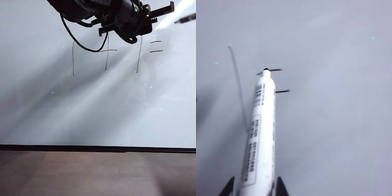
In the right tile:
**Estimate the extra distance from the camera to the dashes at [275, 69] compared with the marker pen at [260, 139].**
0.151 m

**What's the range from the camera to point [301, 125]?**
0.299 m

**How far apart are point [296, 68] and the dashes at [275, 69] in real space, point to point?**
0.025 m

